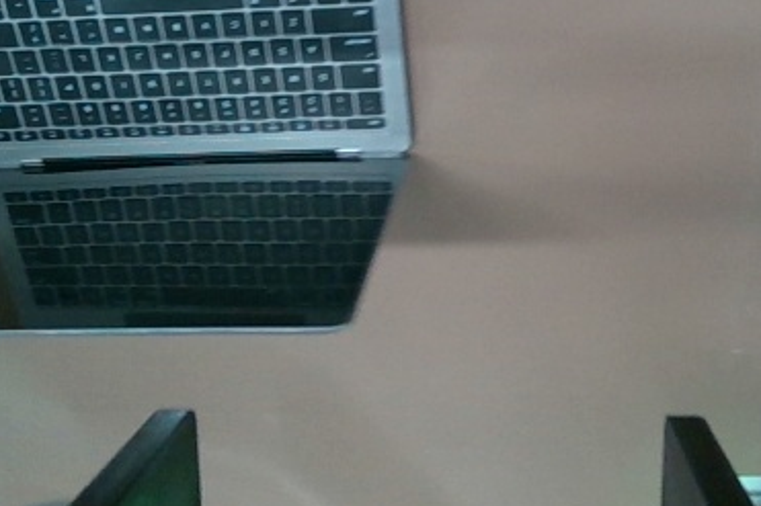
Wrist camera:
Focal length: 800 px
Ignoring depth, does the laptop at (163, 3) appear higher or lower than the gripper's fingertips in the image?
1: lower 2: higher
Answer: 2
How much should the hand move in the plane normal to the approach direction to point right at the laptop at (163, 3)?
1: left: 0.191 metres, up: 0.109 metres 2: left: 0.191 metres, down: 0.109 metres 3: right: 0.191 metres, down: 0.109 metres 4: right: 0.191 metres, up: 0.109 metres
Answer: 1
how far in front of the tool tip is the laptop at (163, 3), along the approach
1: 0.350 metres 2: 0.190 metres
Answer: 1
